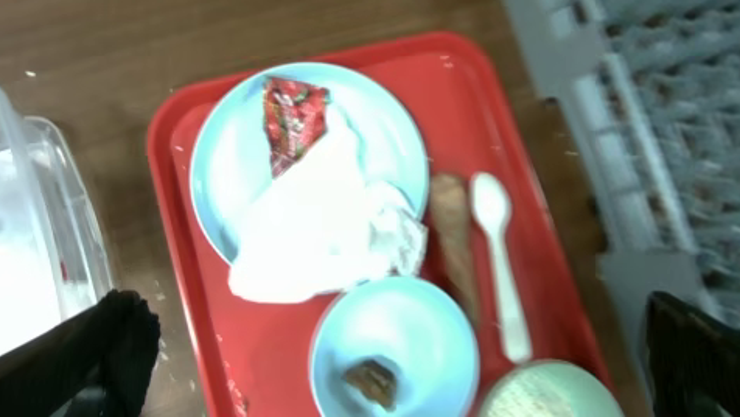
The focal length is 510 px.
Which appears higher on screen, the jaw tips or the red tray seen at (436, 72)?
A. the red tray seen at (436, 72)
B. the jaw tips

A

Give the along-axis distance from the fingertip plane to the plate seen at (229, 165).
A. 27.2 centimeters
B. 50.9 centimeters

A

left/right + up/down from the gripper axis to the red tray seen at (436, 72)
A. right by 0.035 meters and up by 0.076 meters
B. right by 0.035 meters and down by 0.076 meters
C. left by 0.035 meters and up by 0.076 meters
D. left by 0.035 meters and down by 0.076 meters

B

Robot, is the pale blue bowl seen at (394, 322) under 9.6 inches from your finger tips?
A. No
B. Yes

A

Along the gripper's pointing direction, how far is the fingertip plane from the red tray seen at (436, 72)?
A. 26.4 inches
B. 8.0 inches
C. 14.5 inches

C

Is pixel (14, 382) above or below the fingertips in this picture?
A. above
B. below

B

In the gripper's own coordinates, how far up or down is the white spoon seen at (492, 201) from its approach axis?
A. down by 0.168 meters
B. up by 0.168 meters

A

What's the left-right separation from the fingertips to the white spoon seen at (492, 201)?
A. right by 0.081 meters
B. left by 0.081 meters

A

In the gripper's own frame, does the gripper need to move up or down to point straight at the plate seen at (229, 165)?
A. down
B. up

A

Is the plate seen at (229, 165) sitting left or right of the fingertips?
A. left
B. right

A

